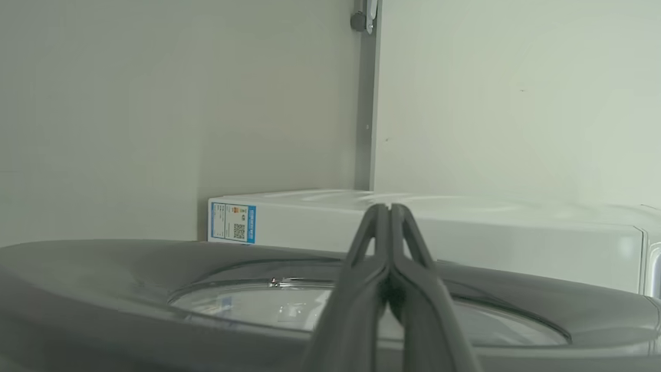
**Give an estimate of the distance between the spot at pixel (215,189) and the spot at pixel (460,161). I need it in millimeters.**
Approximately 664 mm

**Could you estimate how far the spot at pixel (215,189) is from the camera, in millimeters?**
Approximately 768 mm

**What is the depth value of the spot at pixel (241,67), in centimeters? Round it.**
Approximately 84 cm

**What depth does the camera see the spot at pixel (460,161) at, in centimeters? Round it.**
Approximately 104 cm

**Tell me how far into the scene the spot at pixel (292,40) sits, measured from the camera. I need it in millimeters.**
Approximately 998 mm

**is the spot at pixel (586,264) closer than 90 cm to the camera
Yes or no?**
Yes

